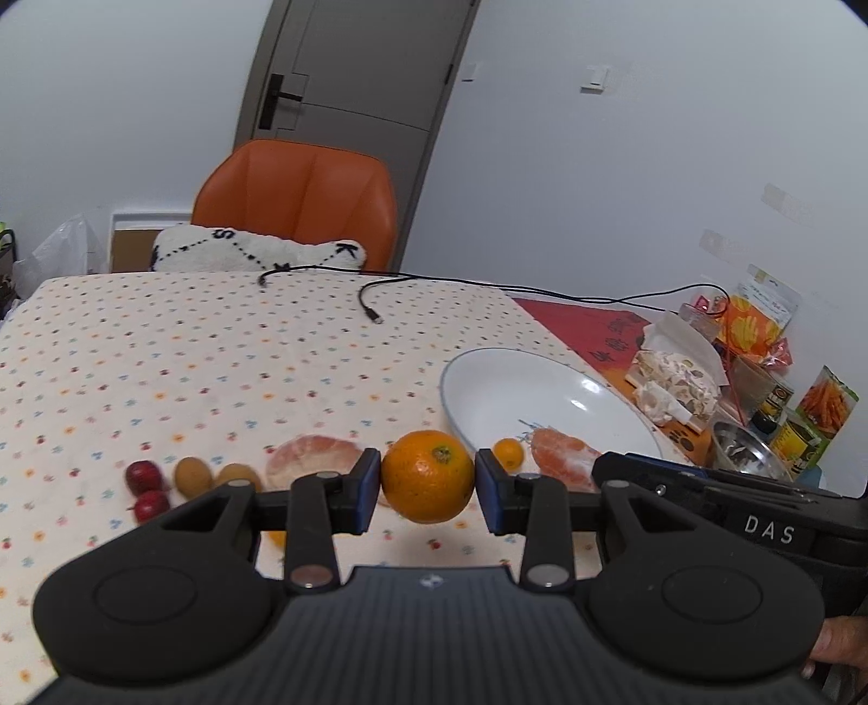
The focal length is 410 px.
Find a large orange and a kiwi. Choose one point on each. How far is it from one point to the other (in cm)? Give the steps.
Large orange: pixel (426, 470), depth ≈ 13.0 cm
Kiwi: pixel (194, 480), depth ≈ 18.8 cm
Gap across the image ≈ 13.2 cm
Depth gap = 18.8 - 13.0 = 5.8 cm
Distance = √(gap across the image² + depth gap²) = √(13.2² + 5.8²) = 14.4 cm
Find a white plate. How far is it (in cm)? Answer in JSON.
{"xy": [495, 392], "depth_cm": 36.4}
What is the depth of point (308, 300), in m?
0.453
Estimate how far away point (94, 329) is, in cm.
28.1
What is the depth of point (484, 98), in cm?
135.1
